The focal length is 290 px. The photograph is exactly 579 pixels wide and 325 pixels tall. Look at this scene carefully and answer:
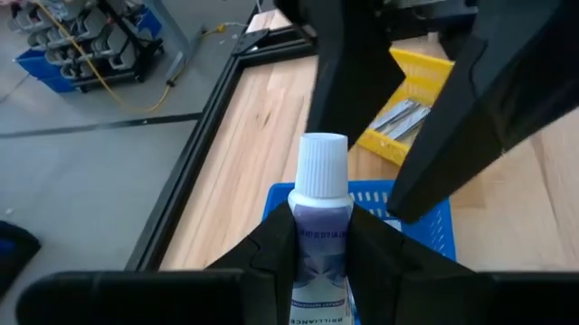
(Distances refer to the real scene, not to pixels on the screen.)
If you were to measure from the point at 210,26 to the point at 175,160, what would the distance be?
5.295ft

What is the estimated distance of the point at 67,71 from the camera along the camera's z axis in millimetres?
2812

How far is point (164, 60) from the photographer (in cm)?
274.2

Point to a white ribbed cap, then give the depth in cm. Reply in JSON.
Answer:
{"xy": [323, 162], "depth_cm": 8.6}

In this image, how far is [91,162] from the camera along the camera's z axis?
84.61 inches

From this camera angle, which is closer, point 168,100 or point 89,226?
point 89,226

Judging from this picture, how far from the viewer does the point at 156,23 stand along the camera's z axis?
2861 millimetres

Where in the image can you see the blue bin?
(430, 221)

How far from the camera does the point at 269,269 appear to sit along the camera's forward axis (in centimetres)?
6.0

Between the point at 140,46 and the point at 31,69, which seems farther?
the point at 31,69

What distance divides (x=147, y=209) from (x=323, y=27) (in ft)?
5.868

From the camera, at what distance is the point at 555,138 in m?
0.269

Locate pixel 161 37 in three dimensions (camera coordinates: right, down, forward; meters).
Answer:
(-1.297, -1.274, 2.894)

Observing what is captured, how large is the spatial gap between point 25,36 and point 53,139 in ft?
3.197

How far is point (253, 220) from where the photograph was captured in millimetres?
336

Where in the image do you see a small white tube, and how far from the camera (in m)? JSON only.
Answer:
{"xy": [322, 244], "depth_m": 0.087}

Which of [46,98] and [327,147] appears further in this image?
[46,98]

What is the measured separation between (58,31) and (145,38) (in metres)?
0.645

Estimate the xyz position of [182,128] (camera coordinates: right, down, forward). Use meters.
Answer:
(-0.751, -0.252, 2.006)

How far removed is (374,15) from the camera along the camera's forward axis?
0.394 feet
